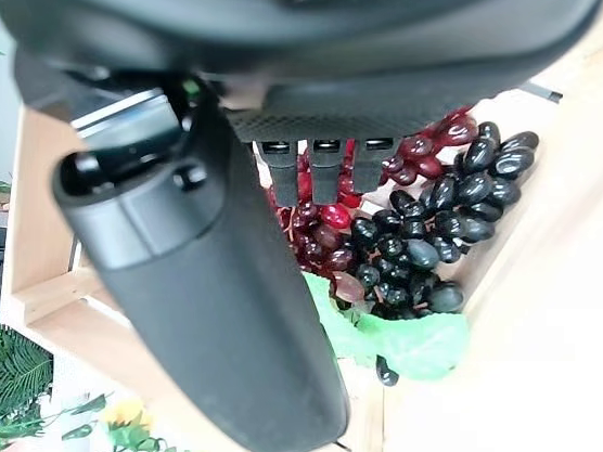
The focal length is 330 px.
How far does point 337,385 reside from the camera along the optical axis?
0.287 ft

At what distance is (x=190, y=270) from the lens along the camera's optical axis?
5.3 cm

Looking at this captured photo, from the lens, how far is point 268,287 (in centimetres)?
6.3

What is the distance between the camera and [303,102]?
6.1 cm

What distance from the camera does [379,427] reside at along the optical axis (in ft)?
0.947

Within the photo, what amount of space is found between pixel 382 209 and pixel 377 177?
0.454 ft

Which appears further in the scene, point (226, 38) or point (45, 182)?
point (45, 182)

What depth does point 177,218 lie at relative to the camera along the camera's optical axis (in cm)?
5.0

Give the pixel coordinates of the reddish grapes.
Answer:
(311, 233)

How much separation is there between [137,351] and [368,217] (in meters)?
0.245

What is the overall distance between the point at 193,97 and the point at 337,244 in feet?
0.781

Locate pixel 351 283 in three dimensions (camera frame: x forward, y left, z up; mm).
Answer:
(270, -41, -47)

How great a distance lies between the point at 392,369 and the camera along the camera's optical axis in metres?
0.226

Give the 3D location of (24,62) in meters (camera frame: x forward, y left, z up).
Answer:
(0.050, 0.044, 0.026)

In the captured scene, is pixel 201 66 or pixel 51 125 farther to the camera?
pixel 51 125

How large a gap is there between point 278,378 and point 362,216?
224mm

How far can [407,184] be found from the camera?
0.879 feet

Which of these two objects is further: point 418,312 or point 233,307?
point 418,312
